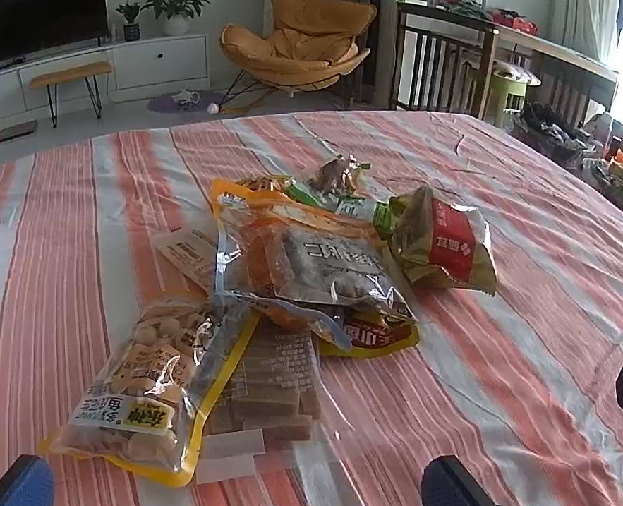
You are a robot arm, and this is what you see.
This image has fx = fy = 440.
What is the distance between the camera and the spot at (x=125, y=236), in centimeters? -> 35.6 centimeters
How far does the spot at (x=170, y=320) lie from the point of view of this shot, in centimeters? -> 23.6 centimeters
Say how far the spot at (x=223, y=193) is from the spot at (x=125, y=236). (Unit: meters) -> 0.095 meters
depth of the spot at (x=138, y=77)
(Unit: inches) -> 96.1 inches
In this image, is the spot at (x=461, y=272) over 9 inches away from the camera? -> yes
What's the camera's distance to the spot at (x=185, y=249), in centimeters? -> 34.5 centimeters
